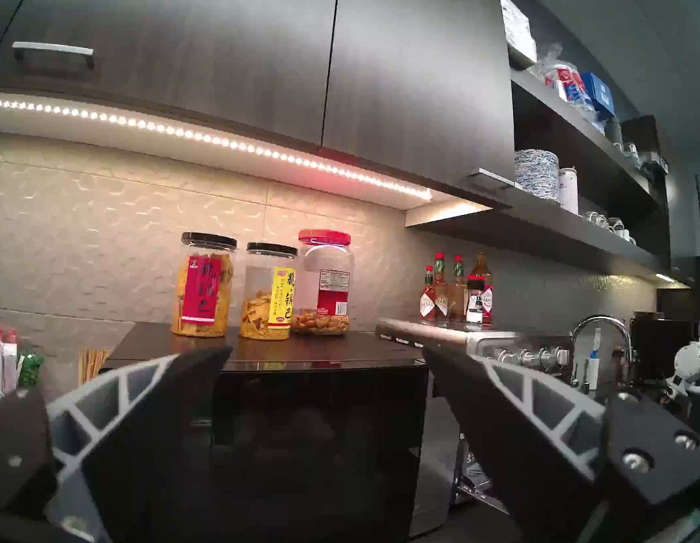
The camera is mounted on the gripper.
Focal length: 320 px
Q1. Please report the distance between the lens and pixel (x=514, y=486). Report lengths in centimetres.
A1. 7.2 cm.

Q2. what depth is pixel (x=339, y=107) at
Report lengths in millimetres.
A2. 468 mm.

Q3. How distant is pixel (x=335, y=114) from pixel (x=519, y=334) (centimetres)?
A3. 53.7 cm.

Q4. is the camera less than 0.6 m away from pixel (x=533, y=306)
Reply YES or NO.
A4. NO.

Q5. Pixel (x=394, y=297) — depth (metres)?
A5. 0.947 m.

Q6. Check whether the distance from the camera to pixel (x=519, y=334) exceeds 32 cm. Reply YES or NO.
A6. YES.

